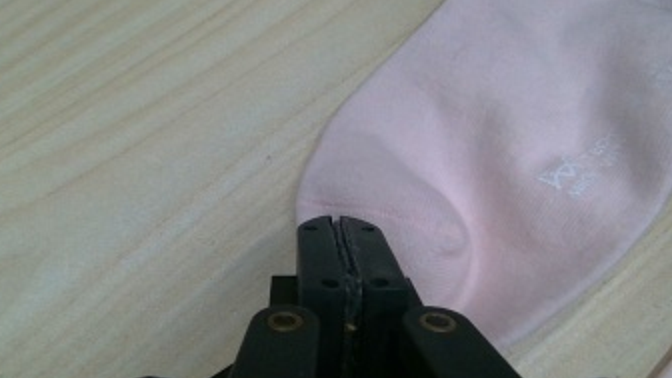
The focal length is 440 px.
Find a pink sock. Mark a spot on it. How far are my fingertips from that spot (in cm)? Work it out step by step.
Where the fingertips would meet: pixel (335, 261), depth ≈ 11.4 cm
Pink sock: pixel (505, 145), depth ≈ 12.1 cm
Forward = object depth - fingertip depth = 12.1 - 11.4 = 0.7 cm
Right of the fingertips ≈ 4.8 cm
Down from the fingertips ≈ -3.2 cm
Straight-line distance = √(forward² + right² + down²) = √(0.7² + 4.8² + (-3.2)²) = 5.8 cm
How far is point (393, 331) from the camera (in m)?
0.08
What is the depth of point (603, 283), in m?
0.12
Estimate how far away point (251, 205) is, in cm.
12.0
